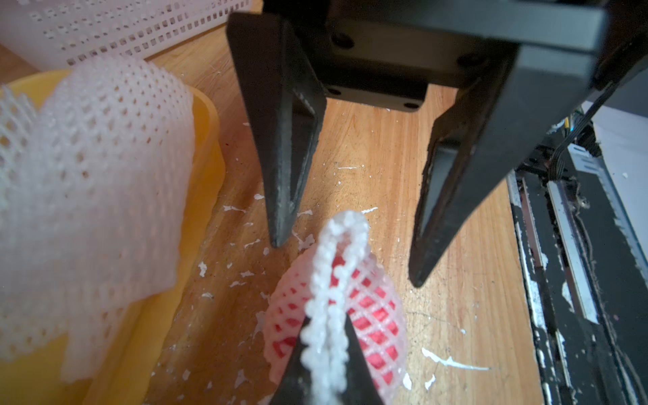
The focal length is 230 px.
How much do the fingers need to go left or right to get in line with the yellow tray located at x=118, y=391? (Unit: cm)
Left 11.1 centimeters.
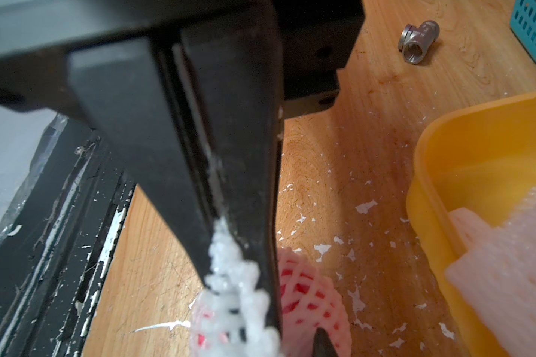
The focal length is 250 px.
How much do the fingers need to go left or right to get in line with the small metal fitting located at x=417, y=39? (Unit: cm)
Right 13.9 centimeters.
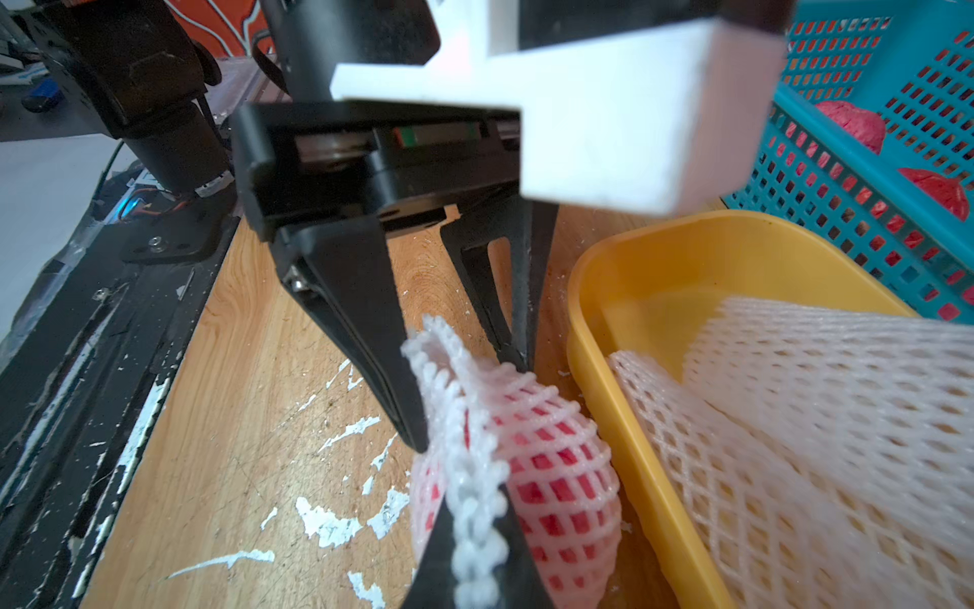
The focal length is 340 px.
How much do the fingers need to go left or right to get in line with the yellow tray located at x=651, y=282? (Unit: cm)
Right 12.1 centimeters.
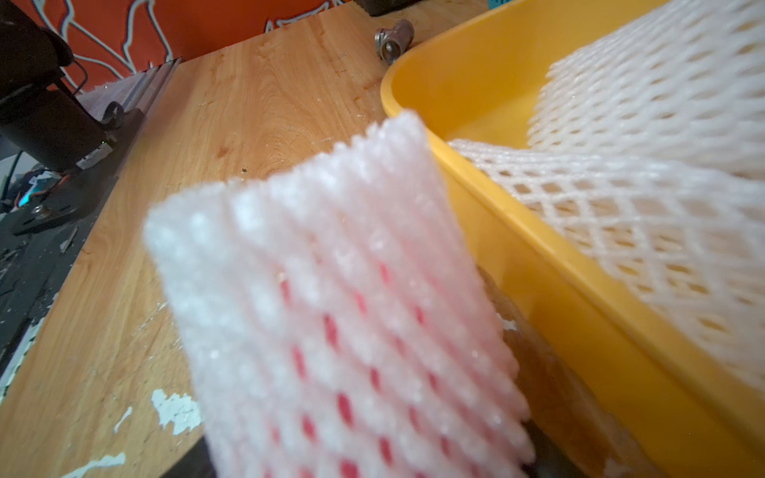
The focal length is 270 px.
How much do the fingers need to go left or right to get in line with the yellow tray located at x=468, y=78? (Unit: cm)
Right 5.9 centimeters.
